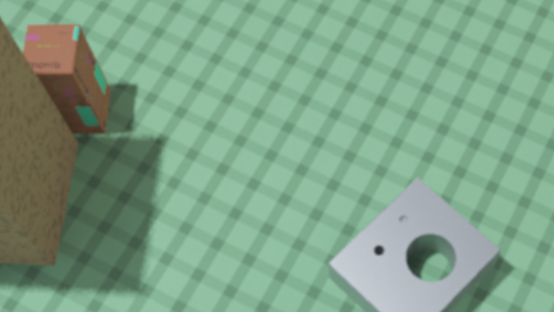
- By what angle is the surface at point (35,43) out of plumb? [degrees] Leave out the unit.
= 90
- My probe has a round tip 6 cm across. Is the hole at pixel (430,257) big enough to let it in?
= No
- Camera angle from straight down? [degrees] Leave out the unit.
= 25
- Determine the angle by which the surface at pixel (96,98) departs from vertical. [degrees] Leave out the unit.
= 0
